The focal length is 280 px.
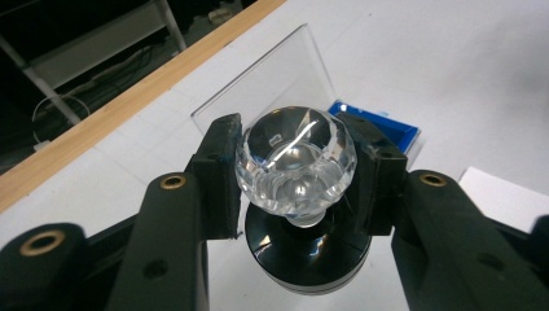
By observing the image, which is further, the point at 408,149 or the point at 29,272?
the point at 408,149

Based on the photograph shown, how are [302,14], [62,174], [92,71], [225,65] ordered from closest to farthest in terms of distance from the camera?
[62,174] < [225,65] < [302,14] < [92,71]

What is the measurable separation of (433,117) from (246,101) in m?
0.187

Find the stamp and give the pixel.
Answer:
(297,170)

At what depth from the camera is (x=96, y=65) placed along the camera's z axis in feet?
4.930

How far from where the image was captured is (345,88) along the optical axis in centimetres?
32.6

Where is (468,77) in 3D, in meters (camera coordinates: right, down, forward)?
(0.212, -0.087, 0.306)

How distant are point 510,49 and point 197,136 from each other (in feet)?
1.227

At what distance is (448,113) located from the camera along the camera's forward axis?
277 mm

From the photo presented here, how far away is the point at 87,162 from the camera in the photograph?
0.315 metres

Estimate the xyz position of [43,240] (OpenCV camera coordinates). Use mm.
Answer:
(-49, 18, 59)

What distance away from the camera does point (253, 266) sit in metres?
0.210

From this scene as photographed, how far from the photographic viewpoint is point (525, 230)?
195mm

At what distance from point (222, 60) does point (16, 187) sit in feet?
0.971

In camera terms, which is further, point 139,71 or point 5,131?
point 139,71

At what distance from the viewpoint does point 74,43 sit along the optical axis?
1374 millimetres

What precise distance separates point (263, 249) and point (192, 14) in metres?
2.275

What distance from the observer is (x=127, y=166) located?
0.987 feet
